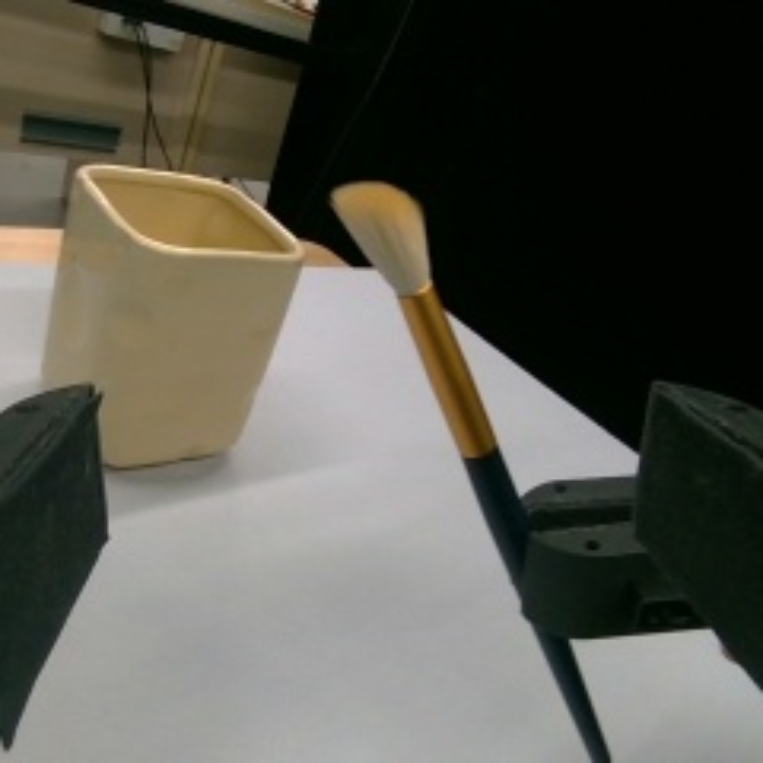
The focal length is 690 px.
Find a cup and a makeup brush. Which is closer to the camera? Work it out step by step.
Cup: pixel (179, 265), depth: about 24.3 cm
Makeup brush: pixel (376, 208), depth: about 11.0 cm
Comparison: 11.0 < 24.3
Answer: makeup brush
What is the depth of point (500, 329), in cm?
117.7
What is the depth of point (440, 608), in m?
0.290
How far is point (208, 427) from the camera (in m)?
0.302
